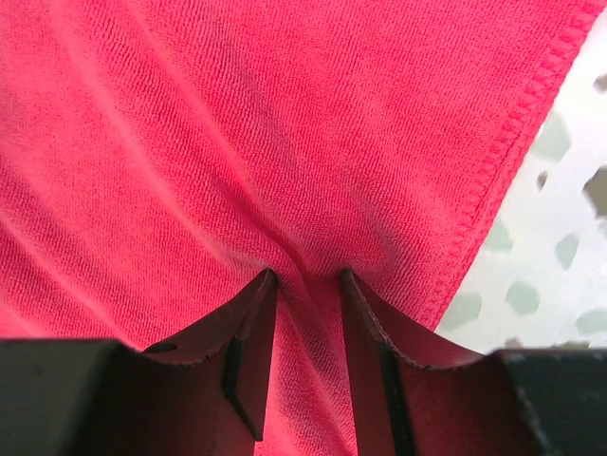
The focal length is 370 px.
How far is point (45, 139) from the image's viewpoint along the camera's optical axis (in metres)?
0.140

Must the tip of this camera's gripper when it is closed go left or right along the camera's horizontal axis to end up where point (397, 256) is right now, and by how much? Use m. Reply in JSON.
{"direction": "right", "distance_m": 0.034}

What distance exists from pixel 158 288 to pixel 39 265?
52 millimetres

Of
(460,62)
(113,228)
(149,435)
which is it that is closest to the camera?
(149,435)

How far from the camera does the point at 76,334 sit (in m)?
0.164

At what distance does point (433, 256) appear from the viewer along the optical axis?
0.138 metres

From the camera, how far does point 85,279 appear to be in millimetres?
154

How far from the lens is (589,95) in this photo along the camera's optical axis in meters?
0.123

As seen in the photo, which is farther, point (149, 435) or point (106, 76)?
point (106, 76)

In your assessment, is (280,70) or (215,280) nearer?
(280,70)

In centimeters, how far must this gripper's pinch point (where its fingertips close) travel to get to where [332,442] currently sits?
7.8

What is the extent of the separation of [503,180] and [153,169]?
0.126 m

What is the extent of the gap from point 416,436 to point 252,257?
97 mm

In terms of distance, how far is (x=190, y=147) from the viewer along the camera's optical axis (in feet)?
0.439

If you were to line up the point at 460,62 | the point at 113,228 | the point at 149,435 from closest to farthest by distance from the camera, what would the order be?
the point at 149,435 < the point at 460,62 < the point at 113,228

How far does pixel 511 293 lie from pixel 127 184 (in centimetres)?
15.8

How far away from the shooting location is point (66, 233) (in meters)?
0.150

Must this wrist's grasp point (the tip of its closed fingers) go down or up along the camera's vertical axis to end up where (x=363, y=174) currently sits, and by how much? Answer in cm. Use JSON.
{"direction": "up", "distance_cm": 3.9}

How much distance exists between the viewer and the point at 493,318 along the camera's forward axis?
155mm

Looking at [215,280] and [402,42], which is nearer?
[402,42]

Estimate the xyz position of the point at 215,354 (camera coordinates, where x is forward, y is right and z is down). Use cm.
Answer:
(6.8, -1.7, 2.2)

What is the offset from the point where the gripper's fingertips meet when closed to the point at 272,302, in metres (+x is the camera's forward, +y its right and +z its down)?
(-0.021, -0.012, 0.006)

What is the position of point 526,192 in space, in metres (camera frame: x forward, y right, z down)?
(0.136, 0.079, -0.015)

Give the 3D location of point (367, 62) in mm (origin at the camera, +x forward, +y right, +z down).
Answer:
(123, 19, -57)

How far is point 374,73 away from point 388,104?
0.036 feet

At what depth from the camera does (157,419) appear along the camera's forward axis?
45mm

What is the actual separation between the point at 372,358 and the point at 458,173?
0.081 metres
